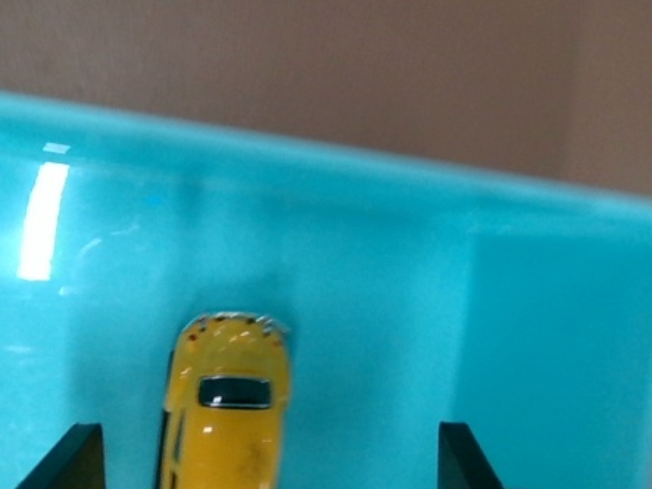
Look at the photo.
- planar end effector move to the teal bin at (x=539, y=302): Right: 3.9 in and up: 1.0 in
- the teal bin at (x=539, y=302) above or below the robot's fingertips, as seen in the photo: Above
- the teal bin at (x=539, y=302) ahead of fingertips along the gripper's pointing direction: 2.1 in
